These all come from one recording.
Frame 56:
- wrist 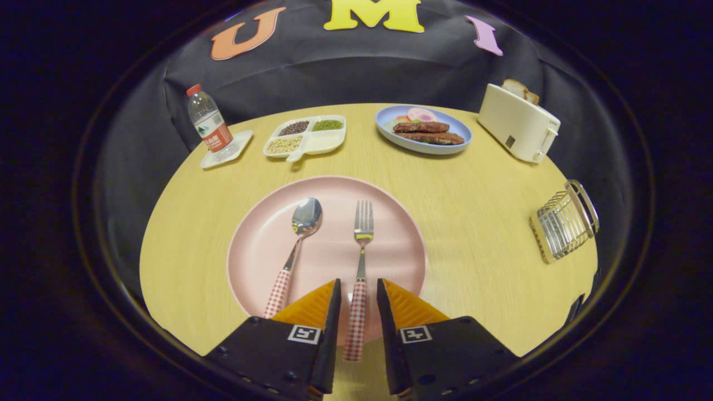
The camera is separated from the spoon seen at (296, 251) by 6.9 inches.
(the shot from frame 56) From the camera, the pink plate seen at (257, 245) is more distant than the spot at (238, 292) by 2.0 inches.
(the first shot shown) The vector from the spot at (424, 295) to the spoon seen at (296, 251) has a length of 5.7 inches.
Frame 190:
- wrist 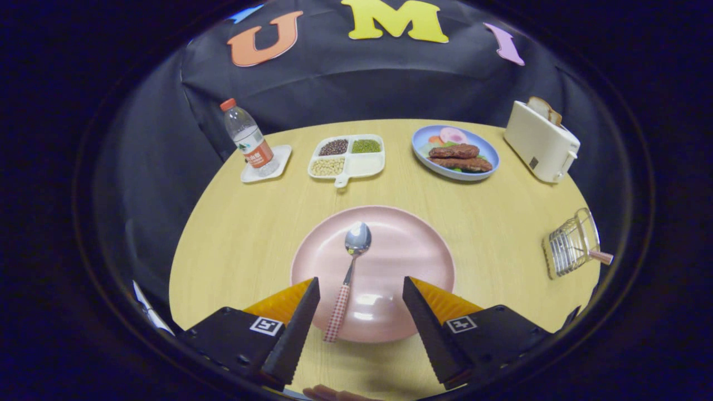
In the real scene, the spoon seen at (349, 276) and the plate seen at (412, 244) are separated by 3.8 inches, point to point.
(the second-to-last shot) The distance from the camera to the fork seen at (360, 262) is 6.8 inches.
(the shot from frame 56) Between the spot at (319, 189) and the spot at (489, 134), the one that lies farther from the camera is the spot at (489, 134).
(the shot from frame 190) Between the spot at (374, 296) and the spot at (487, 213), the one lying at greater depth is the spot at (487, 213).
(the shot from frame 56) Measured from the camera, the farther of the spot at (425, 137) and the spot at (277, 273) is the spot at (425, 137).
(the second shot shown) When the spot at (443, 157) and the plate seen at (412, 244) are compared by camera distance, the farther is the spot at (443, 157).
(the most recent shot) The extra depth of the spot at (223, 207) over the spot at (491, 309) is 11.1 inches.
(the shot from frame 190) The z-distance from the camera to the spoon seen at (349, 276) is 8.2 inches.
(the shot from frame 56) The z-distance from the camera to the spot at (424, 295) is 6.0 inches.
